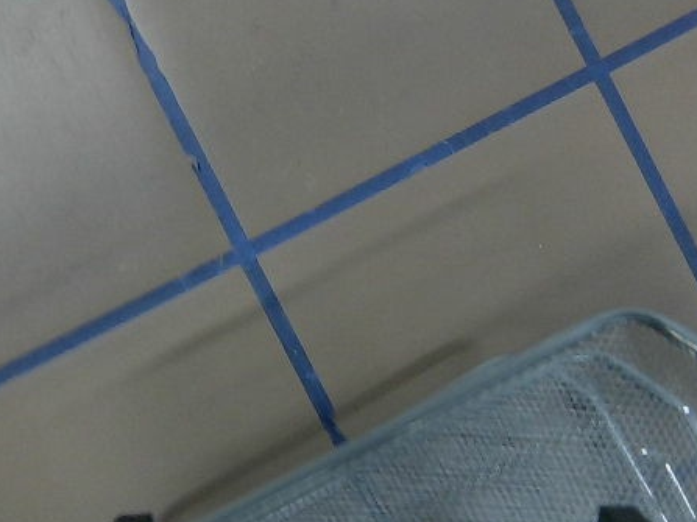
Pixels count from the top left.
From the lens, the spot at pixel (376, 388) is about 42.1 cm away.
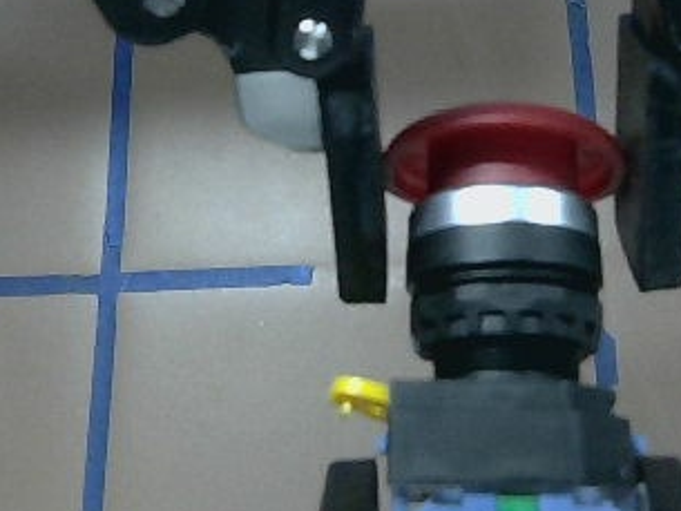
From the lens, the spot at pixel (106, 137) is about 54.4 cm away.
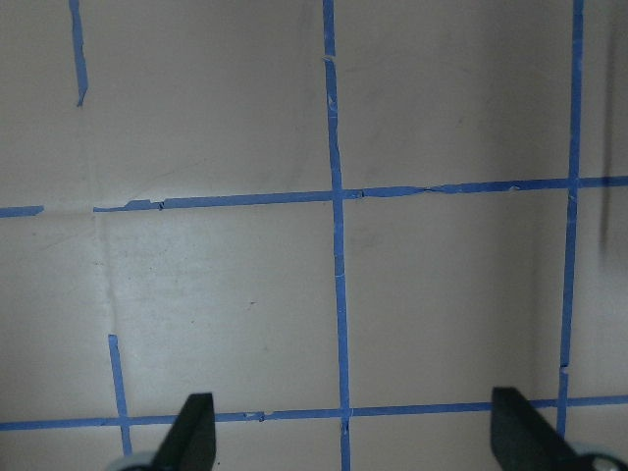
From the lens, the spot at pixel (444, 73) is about 44.0 cm away.
